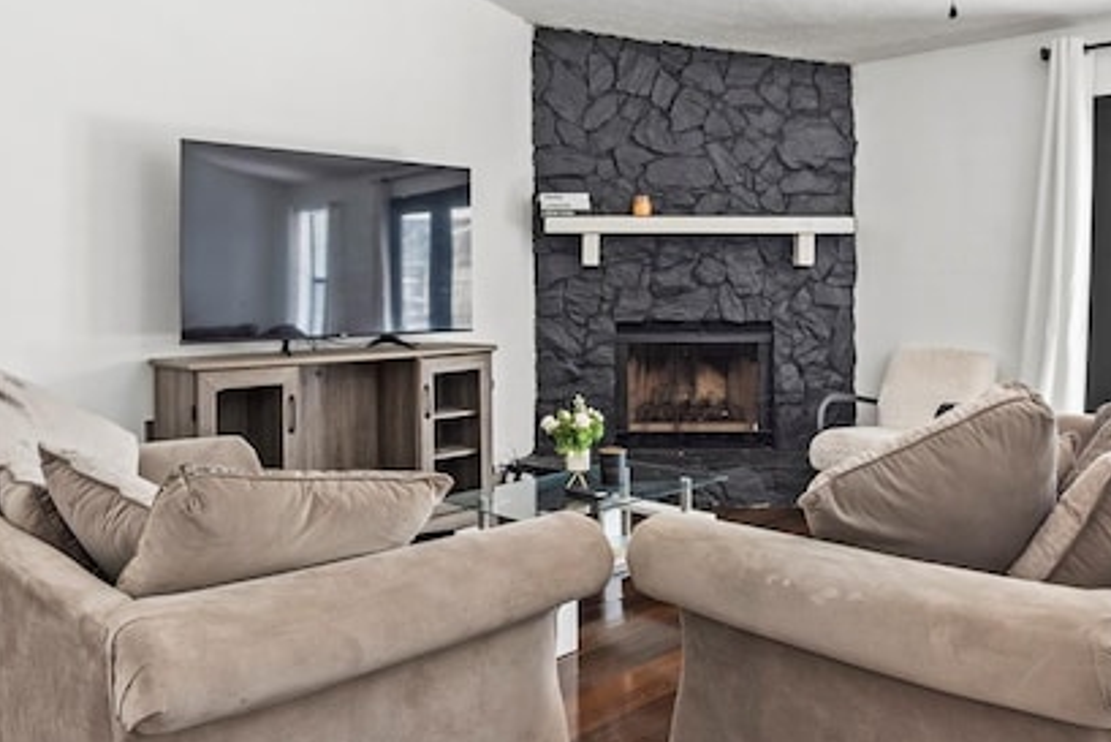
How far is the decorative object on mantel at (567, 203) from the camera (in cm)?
530.9
